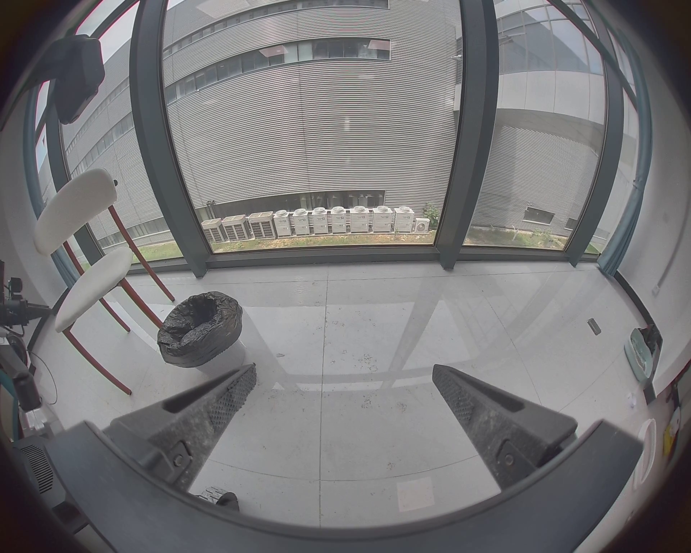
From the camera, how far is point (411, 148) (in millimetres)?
727

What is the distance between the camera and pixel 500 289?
838mm

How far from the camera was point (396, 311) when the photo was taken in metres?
0.774

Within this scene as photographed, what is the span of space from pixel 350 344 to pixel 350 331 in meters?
0.056

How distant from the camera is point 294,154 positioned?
75.0cm

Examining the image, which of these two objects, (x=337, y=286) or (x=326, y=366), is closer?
(x=326, y=366)

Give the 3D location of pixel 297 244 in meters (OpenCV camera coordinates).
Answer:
(-0.271, -0.191, 1.050)

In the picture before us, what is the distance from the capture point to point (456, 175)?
0.747 metres

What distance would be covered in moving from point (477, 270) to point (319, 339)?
0.967 metres

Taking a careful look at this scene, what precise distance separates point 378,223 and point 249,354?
866 mm

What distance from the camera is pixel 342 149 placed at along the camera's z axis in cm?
74.2

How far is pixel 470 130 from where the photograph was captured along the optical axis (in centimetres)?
56.8

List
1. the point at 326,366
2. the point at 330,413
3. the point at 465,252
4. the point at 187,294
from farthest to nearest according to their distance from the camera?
the point at 465,252 > the point at 187,294 > the point at 326,366 > the point at 330,413

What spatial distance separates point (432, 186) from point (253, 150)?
2.927ft

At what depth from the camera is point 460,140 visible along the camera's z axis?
2.139 feet

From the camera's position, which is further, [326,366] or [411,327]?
[411,327]

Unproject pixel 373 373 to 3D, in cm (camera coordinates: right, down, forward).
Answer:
(9.5, 32.0, 58.0)

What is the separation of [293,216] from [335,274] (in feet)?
1.260

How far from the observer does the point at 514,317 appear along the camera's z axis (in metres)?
0.696

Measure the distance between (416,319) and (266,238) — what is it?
895 millimetres

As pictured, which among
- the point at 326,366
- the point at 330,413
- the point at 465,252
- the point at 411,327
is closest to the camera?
the point at 330,413

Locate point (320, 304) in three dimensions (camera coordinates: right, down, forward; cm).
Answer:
(-10.8, 11.8, 81.4)

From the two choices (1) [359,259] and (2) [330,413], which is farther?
(1) [359,259]
